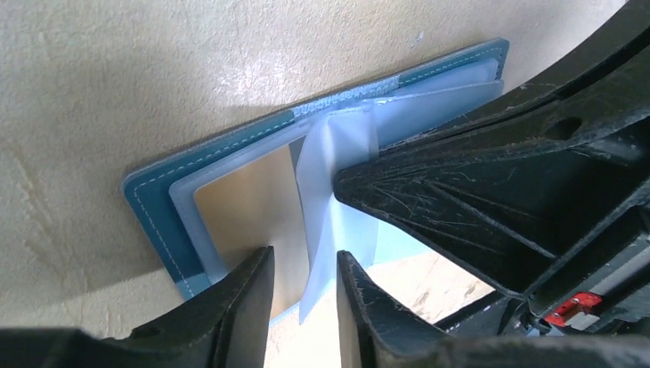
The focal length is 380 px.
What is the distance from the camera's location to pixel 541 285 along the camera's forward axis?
12.9 cm

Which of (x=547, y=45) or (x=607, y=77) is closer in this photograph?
(x=607, y=77)

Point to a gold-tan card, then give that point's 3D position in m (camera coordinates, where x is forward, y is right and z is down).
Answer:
[253, 200], at (0.141, -0.026, 0.006)

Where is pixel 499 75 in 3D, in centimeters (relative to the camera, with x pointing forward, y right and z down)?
(18.0, 8.2, -5.1)

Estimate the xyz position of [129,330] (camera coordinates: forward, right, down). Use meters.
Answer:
(0.146, -0.076, 0.057)

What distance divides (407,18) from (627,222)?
3.70 inches

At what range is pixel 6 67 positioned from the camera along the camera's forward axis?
0.085 m

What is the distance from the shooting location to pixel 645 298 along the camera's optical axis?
0.361 ft

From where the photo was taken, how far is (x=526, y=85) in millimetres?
131

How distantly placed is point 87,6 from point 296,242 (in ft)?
0.364

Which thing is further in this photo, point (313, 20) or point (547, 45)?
point (547, 45)

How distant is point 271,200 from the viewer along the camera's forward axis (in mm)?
146

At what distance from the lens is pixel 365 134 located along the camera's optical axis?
0.149 metres

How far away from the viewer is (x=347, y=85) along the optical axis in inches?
5.47

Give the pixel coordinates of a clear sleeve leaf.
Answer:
(319,173)

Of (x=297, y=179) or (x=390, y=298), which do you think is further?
(x=297, y=179)

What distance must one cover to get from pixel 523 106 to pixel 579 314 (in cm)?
7.0

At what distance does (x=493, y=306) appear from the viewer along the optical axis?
0.382 metres

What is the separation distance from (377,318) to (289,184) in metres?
0.076
